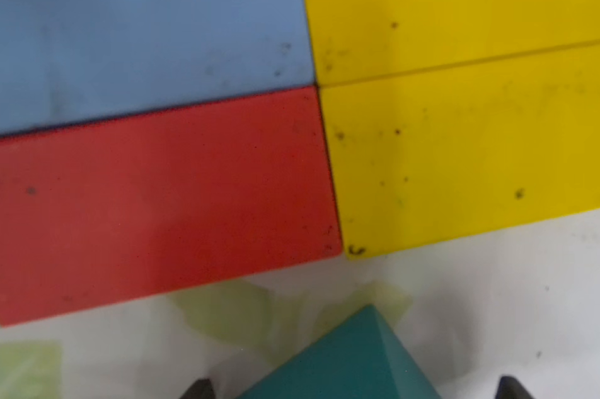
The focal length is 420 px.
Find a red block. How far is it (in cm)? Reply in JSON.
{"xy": [130, 207], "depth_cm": 7.2}
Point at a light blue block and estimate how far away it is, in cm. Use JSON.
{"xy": [55, 16], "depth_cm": 6.5}
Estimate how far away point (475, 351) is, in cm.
10.5
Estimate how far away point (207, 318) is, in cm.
9.4
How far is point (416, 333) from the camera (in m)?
0.10
